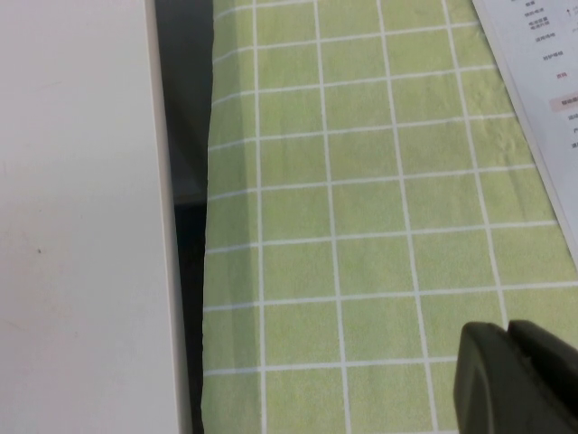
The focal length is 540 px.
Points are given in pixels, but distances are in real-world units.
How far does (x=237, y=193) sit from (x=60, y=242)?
129mm

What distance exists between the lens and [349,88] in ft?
1.35

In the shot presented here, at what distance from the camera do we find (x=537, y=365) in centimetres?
9.1

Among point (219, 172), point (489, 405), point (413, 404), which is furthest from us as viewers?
point (219, 172)

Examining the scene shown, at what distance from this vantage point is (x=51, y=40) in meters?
0.46

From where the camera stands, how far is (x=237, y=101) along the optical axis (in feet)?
1.37

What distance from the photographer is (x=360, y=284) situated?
34.8 centimetres

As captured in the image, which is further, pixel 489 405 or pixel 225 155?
pixel 225 155

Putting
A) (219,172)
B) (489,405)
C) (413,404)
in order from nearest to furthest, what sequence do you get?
(489,405) → (413,404) → (219,172)

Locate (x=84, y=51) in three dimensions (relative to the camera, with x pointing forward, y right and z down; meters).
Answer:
(0.451, -0.165, -0.141)

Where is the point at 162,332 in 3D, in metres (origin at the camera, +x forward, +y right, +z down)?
(0.355, -0.080, 0.070)

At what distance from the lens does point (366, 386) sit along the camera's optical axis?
1.067 feet

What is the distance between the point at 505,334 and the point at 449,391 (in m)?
0.23

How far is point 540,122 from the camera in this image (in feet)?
1.21

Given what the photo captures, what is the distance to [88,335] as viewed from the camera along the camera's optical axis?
0.36 meters

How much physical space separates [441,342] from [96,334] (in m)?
0.22

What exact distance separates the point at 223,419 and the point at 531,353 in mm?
266

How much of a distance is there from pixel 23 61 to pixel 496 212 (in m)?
0.39

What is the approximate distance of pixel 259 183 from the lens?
38.8cm

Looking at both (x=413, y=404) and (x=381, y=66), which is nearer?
(x=413, y=404)

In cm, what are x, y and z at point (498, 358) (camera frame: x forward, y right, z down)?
(9.3, 3.6, 2.3)

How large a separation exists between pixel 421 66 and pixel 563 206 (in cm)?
14.7
